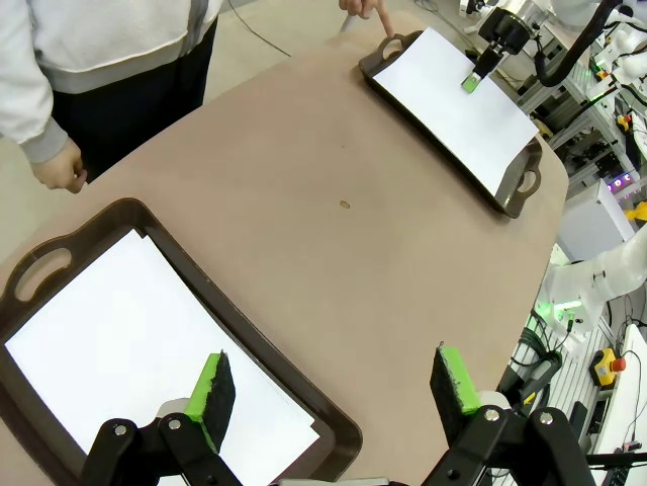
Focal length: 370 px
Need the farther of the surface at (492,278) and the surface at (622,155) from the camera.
the surface at (622,155)

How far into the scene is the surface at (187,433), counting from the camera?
92 millimeters

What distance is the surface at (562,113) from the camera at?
2011 millimeters

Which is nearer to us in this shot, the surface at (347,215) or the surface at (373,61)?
the surface at (347,215)

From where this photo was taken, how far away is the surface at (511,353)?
517 millimeters

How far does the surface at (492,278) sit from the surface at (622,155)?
1750 millimeters

